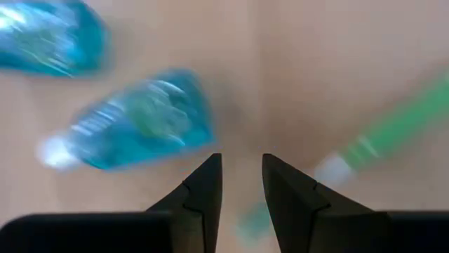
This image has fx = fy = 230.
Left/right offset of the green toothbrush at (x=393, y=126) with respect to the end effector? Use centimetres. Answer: 6.5 cm right
